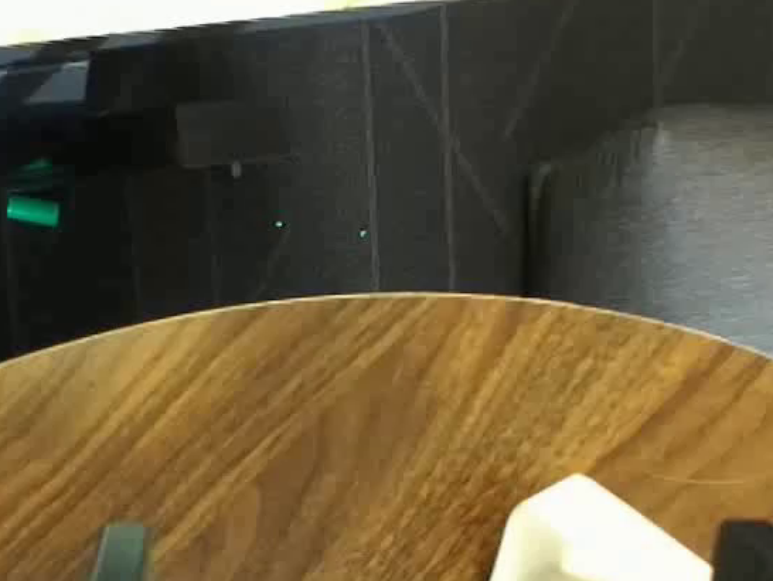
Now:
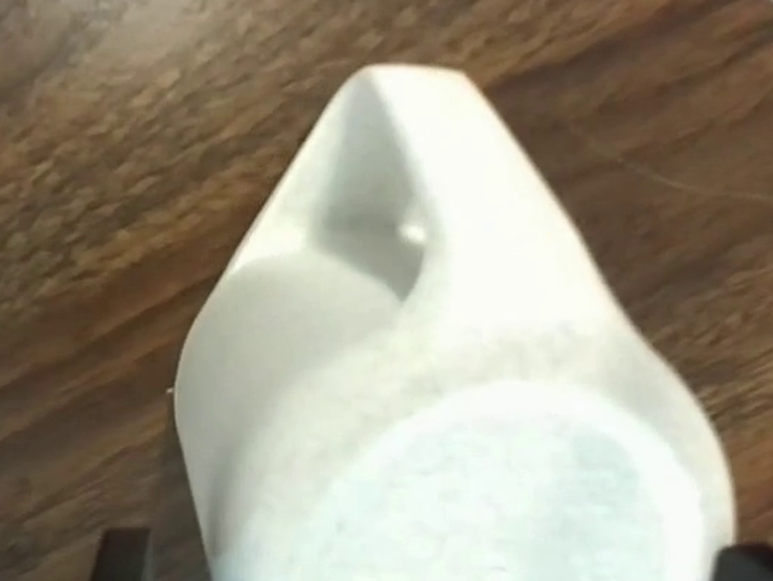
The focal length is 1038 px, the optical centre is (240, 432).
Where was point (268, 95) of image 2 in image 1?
[452, 528]
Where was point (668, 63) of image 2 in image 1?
[698, 411]
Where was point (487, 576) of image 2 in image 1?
out of view
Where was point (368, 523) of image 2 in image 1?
out of view
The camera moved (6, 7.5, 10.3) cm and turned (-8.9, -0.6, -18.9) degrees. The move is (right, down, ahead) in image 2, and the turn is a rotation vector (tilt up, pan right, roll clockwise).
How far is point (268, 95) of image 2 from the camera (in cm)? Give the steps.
Same point in image 1: (452, 528)
Lens distortion: small
With the camera's turn undone = (452, 528) rotated by (8.9, 0.6, 18.9) degrees = (446, 434)
Disparity in y = 434 − 95 = 339 px
Pixels from centre = 434 − 432 = 2 px
Depth = (focal length × move down − pixels from centre × move ahead) ÷ disparity = (1038 × 7.5 − 2 × 10.3) ÷ 339 = (7785 − 20.6) ÷ 339 = 7764.4 ÷ 339 = 22.9 cm
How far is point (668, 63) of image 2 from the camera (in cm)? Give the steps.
Same point in image 1: (698, 411)
Lens distortion: small
With the camera's turn undone = (698, 411) rotated by (8.9, 0.6, 18.9) degrees = (721, 404)
Disparity in y = 404 − 63 = 341 px
Pixels from centre = 404 − 432 = -28 px
Depth = (focal length × move down − pixels from centre × move ahead) ÷ disparity = (1038 × 7.5 − (-28) × 10.3) ÷ 341 = (7785 − (-288.4)) ÷ 341 = 8073.4 ÷ 341 = 23.7 cm
